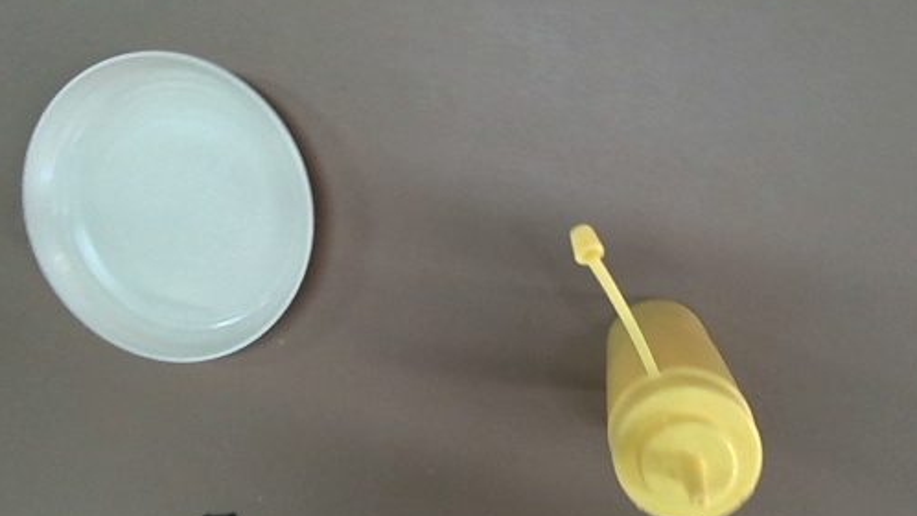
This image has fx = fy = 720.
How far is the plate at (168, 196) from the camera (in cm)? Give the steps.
True size ≈ 19.9 cm
Edge pixels: (168, 52), (168, 360)
Size in pixels = 360 - 52 = 308 px
Distance = focal length · true size / size in pixels = 720 · 19.9 / 308 = 46.5 cm
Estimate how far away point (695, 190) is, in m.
0.432
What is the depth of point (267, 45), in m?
0.450
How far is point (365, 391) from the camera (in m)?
0.485
